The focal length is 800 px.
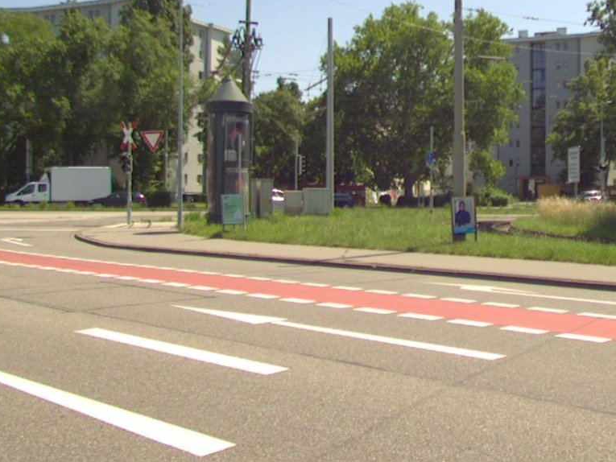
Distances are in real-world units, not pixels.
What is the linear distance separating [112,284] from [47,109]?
55938 mm

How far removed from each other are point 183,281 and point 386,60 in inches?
2528

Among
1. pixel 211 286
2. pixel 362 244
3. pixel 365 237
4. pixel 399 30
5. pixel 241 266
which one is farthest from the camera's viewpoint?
pixel 399 30

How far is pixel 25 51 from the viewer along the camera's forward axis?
220 ft

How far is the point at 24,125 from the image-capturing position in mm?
71838

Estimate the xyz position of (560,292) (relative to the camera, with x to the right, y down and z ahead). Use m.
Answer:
(3.99, 0.94, 12.45)

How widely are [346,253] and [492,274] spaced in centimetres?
563

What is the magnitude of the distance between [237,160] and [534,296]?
17903mm

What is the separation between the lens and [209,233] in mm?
25822

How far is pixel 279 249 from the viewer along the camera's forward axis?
823 inches

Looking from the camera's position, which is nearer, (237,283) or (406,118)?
(237,283)

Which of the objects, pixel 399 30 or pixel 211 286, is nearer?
pixel 211 286

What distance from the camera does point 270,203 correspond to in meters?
31.7

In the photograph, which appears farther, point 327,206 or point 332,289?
point 327,206

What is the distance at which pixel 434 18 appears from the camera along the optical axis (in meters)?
73.0

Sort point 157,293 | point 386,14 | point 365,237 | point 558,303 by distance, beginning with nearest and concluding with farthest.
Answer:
1. point 558,303
2. point 157,293
3. point 365,237
4. point 386,14

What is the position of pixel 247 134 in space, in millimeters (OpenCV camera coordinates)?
(-2107, -3381, 28765)

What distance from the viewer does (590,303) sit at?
10.9 m

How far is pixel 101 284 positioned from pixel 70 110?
2393 inches

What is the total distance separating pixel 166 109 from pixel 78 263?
50.7 m

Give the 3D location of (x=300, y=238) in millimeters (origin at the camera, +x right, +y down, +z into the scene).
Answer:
(-171, 182, 22178)

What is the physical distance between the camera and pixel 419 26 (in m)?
72.8

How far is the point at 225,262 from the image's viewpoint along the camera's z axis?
18.7 metres
